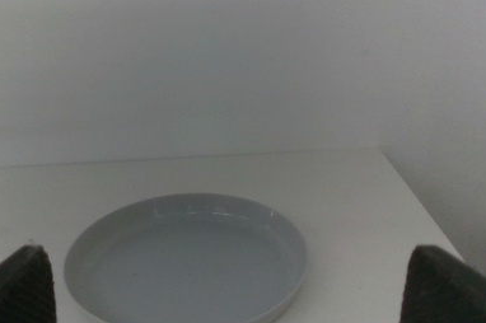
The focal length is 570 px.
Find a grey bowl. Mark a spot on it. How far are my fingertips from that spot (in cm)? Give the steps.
Where the fingertips would meet: pixel (230, 288), depth ≈ 11.9 cm
Grey bowl: pixel (188, 268), depth ≈ 45.7 cm
Forward = object depth − fingertip depth = 45.7 − 11.9 = 33.8 cm
Right of the fingertips ≈ -1.4 cm
Down from the fingertips ≈ 7.5 cm
Distance = √(forward² + right² + down²) = √(33.8² + (-1.4)² + 7.5²) = 34.7 cm
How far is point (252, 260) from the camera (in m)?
0.46
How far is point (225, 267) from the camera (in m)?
0.46
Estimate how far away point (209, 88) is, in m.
0.64
